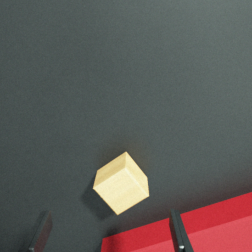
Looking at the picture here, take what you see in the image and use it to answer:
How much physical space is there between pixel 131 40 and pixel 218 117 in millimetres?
78

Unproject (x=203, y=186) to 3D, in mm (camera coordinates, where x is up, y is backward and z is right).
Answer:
(-46, -200, 60)

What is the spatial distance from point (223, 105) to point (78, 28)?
4.19 inches

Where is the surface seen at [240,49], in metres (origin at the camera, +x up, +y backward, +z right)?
(0.048, -0.167, 0.072)

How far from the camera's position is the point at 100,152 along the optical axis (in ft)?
0.63

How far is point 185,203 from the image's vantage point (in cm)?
20.5

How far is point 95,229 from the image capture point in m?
0.21

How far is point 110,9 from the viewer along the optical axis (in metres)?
0.16

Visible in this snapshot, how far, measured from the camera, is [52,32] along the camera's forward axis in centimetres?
16.6

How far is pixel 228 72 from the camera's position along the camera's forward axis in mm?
172

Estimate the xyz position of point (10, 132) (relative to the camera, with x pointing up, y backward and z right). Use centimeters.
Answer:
(-0.4, -18.8, -8.1)

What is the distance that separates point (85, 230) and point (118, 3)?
170mm

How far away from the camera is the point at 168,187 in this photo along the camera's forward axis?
0.659 feet

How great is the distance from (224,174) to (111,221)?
0.10 meters

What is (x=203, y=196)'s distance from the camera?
20.3cm

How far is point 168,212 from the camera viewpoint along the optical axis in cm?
20.8

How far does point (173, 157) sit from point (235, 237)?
0.09m
